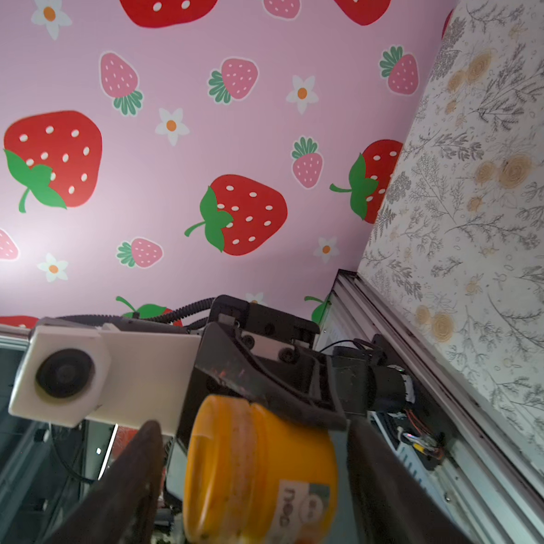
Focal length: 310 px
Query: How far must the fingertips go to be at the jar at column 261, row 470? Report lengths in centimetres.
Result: About 1.9 centimetres
